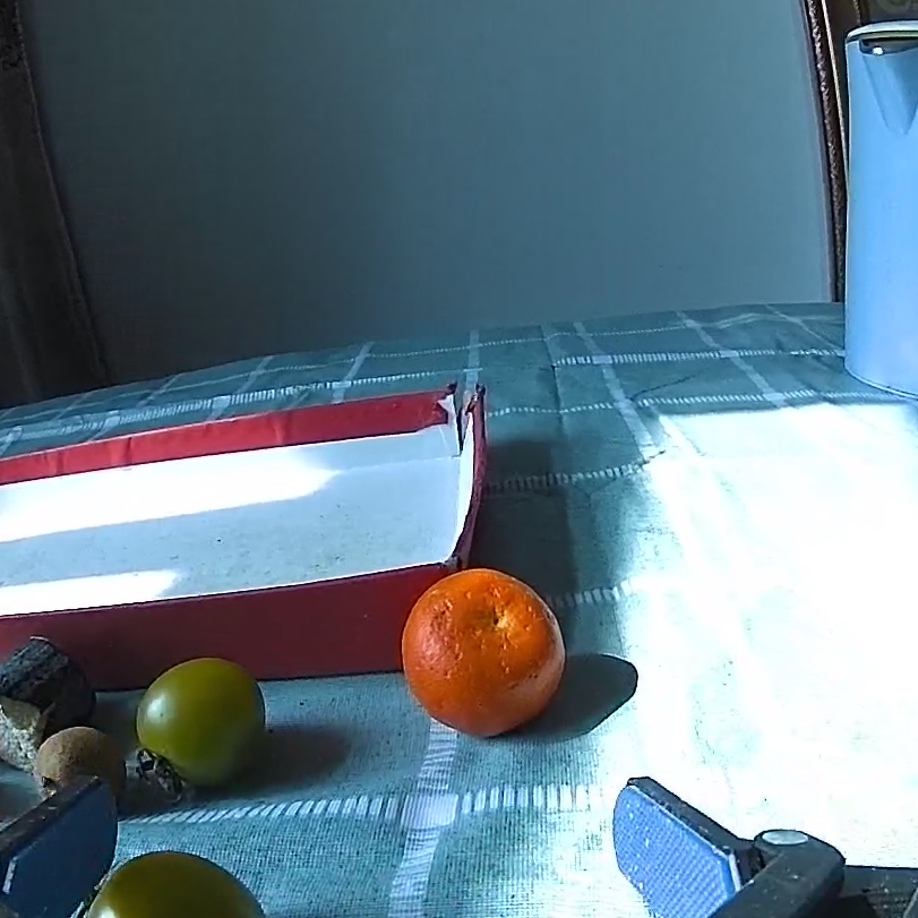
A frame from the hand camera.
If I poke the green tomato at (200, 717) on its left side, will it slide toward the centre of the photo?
Yes
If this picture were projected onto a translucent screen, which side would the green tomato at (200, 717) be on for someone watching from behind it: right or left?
Right
